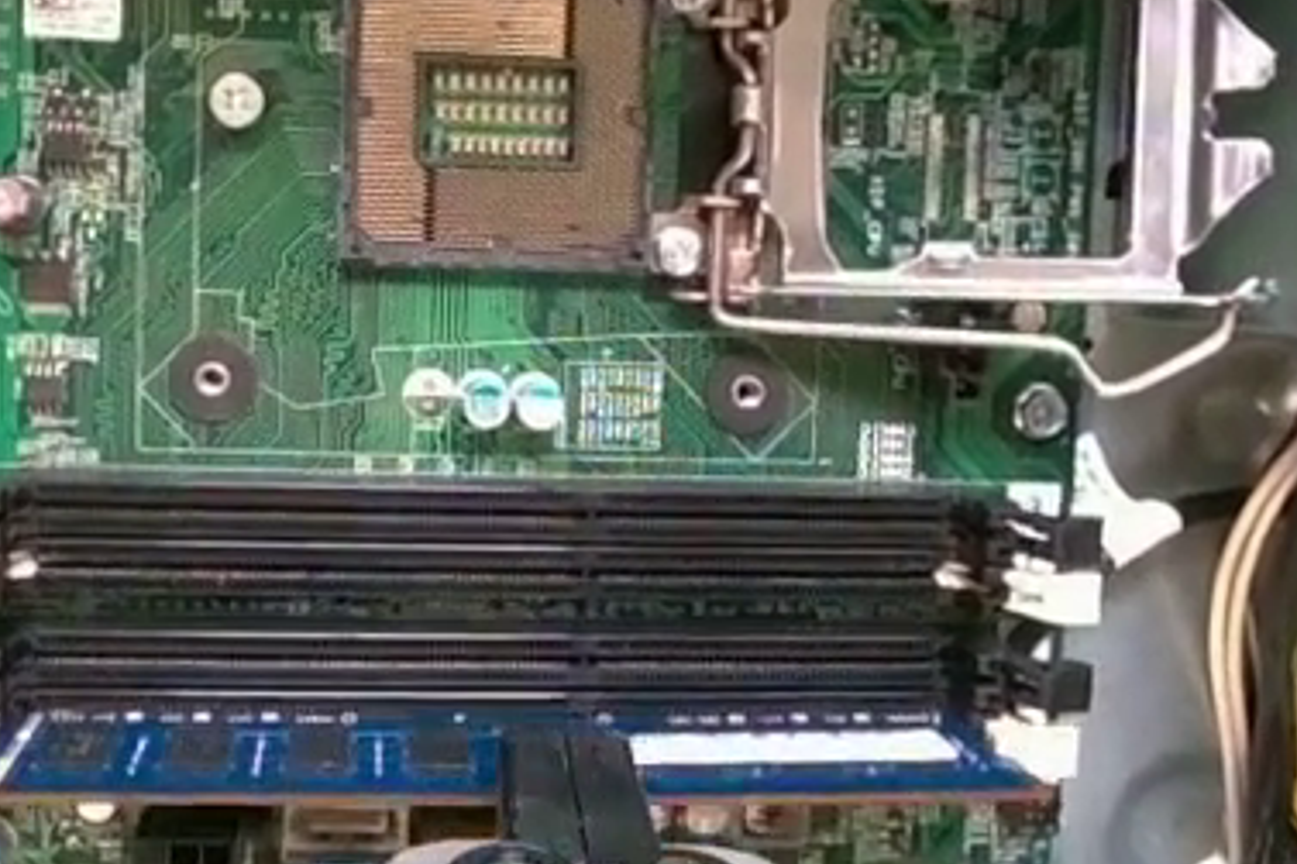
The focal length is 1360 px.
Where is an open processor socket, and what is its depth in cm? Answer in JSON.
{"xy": [469, 115], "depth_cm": 18.7}
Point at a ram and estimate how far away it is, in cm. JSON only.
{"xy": [259, 752], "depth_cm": 17.6}
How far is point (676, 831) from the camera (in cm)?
18.7
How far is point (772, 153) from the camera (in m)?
0.185
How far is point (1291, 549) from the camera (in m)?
0.203
